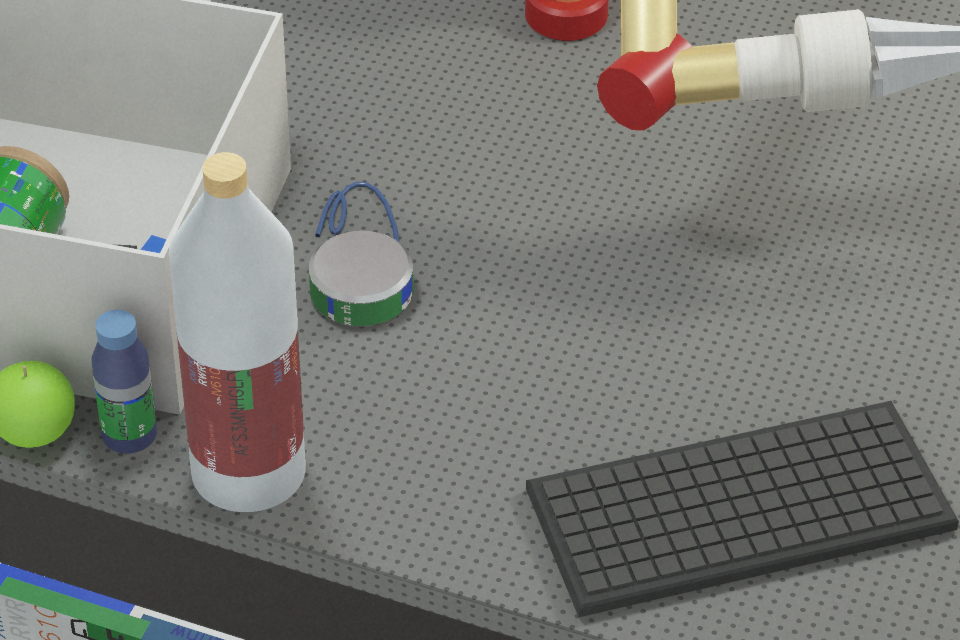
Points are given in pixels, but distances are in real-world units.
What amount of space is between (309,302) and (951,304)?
0.528 m

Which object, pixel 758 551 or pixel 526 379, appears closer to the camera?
pixel 758 551

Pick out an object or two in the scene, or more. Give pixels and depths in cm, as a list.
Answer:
- keyboard (738, 507): 195.3 cm
- can (361, 278): 209.8 cm

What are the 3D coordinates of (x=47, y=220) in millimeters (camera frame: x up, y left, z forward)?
(81, 351, 2104)

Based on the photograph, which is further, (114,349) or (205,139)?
(205,139)

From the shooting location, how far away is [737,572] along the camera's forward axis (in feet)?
6.281

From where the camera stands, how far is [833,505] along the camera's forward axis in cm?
195.5

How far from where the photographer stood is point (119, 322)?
193.9 cm

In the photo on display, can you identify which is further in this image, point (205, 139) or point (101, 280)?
point (205, 139)

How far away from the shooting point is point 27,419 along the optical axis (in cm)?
197.0

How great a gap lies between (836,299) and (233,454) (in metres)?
0.536

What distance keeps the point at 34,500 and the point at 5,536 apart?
6.5 cm

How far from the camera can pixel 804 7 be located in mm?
2410

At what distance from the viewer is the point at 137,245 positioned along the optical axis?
216.9 cm

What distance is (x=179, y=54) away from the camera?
2.177m

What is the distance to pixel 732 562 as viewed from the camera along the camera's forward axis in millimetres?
1919

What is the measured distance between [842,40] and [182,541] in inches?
54.44

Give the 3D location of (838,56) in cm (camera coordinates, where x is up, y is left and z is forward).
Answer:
(20.8, -28.2, 204.2)
